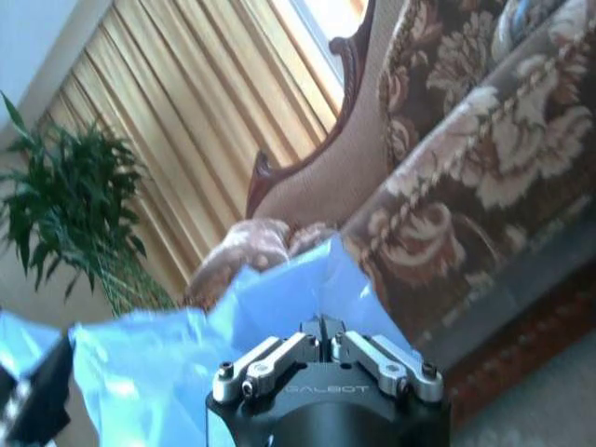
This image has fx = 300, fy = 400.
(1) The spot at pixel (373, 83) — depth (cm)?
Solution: 141.8 cm
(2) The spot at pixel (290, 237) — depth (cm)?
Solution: 137.8 cm
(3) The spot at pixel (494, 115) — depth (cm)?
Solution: 52.9 cm
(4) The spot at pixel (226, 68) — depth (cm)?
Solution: 214.8 cm
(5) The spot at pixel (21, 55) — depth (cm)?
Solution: 211.0 cm
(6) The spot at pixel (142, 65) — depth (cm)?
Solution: 228.2 cm
